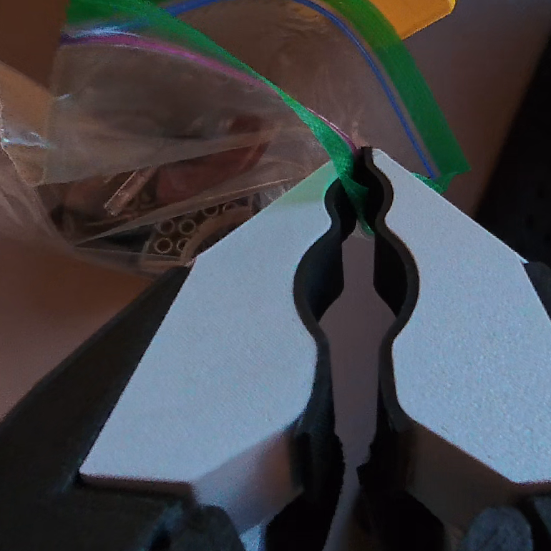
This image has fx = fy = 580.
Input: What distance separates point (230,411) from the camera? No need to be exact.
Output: Estimated at 8cm.
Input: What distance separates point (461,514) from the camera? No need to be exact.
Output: Estimated at 7cm.
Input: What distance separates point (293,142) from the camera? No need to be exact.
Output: Estimated at 14cm.
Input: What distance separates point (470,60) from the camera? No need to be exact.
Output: Estimated at 32cm.
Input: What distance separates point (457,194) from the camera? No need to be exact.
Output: Estimated at 33cm.
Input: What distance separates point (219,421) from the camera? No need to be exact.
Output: Estimated at 8cm.
